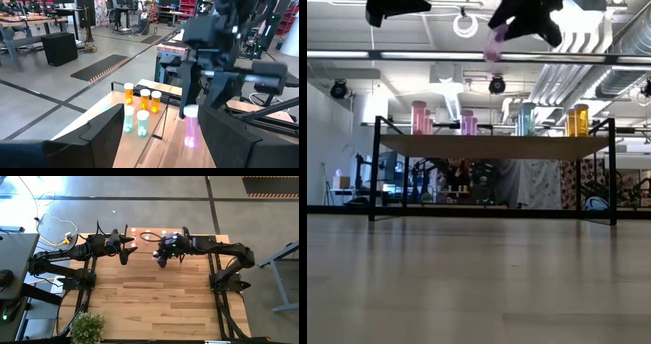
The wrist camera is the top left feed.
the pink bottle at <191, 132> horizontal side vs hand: right
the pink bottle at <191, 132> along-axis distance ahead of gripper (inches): 2.9
